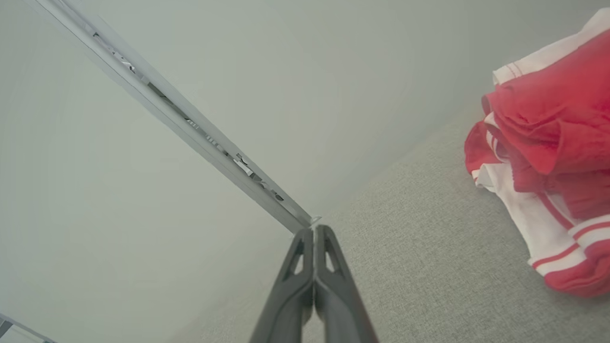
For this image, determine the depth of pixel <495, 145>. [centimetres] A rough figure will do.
27 cm
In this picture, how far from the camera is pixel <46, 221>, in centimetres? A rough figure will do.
82 cm
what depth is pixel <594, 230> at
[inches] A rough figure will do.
6 in
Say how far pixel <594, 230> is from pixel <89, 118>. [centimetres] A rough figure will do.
91 cm
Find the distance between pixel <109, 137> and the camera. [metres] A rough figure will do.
0.74 m
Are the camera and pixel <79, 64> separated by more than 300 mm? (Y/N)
Y
